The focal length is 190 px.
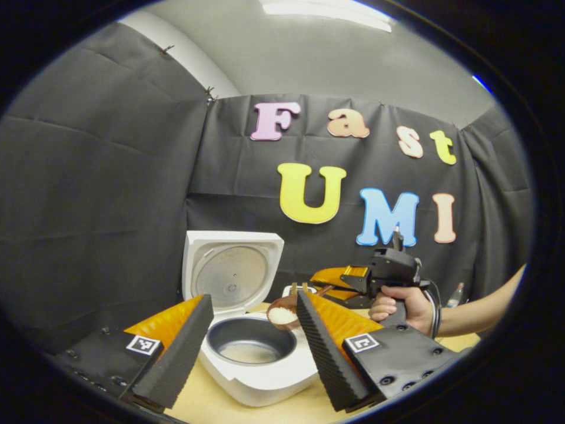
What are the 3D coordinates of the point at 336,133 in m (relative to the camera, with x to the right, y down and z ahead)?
(0.340, -0.519, 1.000)

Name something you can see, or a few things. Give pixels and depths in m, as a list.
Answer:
- open cooker (251,354): 0.382 m

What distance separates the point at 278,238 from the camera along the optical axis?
47.4 centimetres

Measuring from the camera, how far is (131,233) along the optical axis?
0.61 m

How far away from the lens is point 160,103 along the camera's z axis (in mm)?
669

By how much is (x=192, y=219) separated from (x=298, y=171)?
2.160 feet

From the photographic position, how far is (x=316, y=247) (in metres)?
0.93

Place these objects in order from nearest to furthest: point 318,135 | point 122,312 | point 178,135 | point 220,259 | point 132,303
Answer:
point 220,259, point 122,312, point 132,303, point 178,135, point 318,135

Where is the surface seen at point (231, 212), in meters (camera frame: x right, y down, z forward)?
(-0.274, 0.002, 0.974)

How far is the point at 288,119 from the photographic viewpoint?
3.407ft

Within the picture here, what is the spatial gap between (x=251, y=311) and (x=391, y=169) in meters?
1.11

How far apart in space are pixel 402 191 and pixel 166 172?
1.28 meters

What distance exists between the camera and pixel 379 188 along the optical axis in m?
0.93

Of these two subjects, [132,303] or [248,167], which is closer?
[132,303]

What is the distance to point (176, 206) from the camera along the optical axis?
2.936 feet

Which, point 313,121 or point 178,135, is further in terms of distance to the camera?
point 313,121

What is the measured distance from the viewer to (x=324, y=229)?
0.94 metres

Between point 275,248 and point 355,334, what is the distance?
16.02 inches
